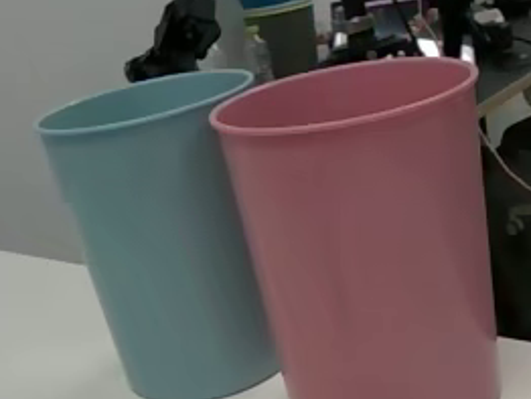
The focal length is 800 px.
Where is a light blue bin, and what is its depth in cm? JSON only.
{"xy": [148, 193], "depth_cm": 53.9}
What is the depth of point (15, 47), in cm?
171.7
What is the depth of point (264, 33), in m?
2.108
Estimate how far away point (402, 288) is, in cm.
45.7
